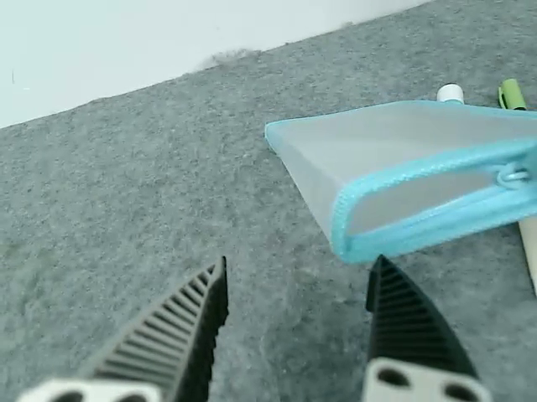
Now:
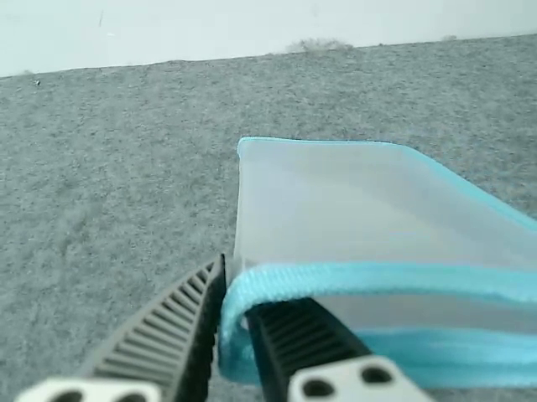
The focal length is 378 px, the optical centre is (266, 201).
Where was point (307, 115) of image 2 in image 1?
[230, 126]
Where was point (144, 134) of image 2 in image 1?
[80, 179]
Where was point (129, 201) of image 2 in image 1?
[76, 248]
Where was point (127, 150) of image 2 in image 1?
[66, 198]
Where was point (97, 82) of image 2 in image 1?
[25, 137]
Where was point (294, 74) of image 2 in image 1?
[212, 89]
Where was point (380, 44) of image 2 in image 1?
[286, 43]
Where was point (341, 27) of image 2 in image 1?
[245, 35]
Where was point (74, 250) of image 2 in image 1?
[32, 307]
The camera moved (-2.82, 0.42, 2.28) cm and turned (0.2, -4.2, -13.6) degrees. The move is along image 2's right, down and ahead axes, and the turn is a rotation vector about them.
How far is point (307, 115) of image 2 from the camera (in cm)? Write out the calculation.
Match in image 1: (230, 126)
Lens distortion: small
With the camera's turn undone = (230, 126) rotated by (-0.2, 4.2, 13.6) degrees = (276, 124)
Shift in x = 276 - 307 = -31 px
Pixels from centre = 276 - 266 = 10 px
Depth = (focal length × move right - pixels from centre × move ahead) / shift = (378 × (-2.82) - 10 × 2.28) / (-31) = (-1065.96 - 22.8) / (-31) = -1088.76 / (-31) = 35.1 cm
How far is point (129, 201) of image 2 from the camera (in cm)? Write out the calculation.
Match in image 1: (76, 248)
Lens distortion: small
With the camera's turn undone = (76, 248) rotated by (-0.2, 4.2, 13.6) degrees = (104, 206)
Shift in x = 104 - 129 = -25 px
Pixels from centre = 104 - 266 = -162 px
Depth = (focal length × move right - pixels from centre × move ahead) / shift = (378 × (-2.82) - (-162) × 2.28) / (-25) = (-1065.96 - (-369.36)) / (-25) = -696.6 / (-25) = 27.9 cm
